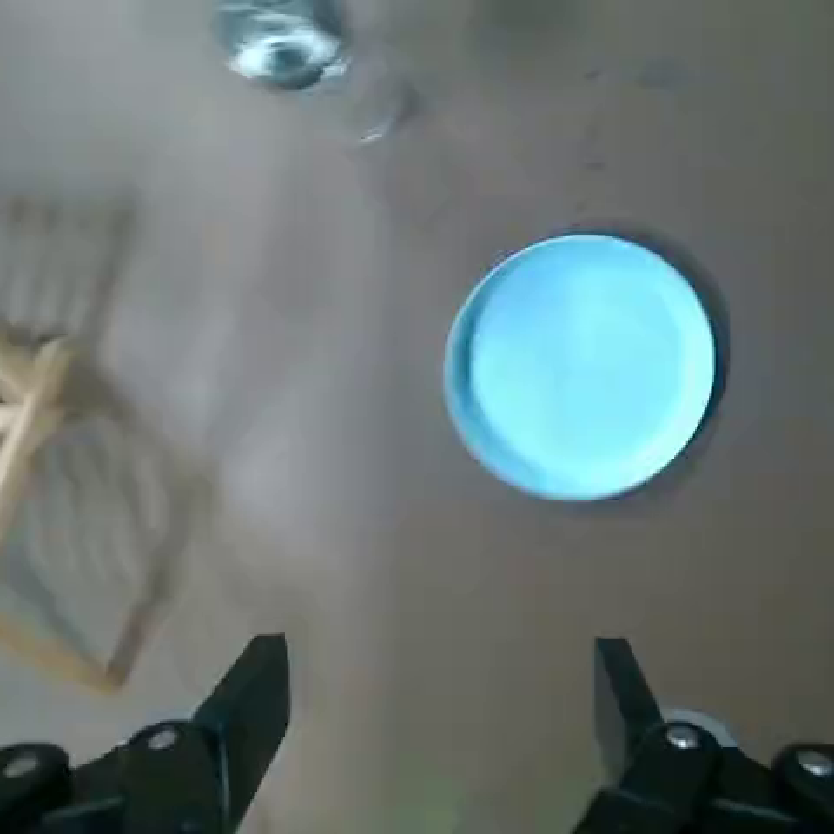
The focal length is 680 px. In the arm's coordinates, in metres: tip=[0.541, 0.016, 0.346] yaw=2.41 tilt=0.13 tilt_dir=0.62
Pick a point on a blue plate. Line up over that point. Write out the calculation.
Blue plate: at (581, 348)
Spot straight below the gripper: (484, 382)
Gap right in the picture ≈ 0.069 m
Gap up in the picture ≈ 0.025 m
Picture right, in the arm's axes = (cos(yaw), sin(yaw)) = (cos(2.41), sin(2.41)) = (-0.744, 0.668)
Picture up, in the arm's axes = (-sin(yaw), cos(yaw)) = (-0.668, -0.744)
Move = gap right × picture right + gap up × picture up = 0.069 × (-0.744, 0.668) + 0.025 × (-0.668, -0.744) = (-0.068, 0.027) m
Target = tip + move = (0.541, 0.016) + (-0.068, 0.027) = (0.473, 0.043) m
Distance to move = √((-0.068)² + 0.027²) = 0.073 m
Already lined up (within 0.02 m)? 0.073 ≥ 0.02, so no
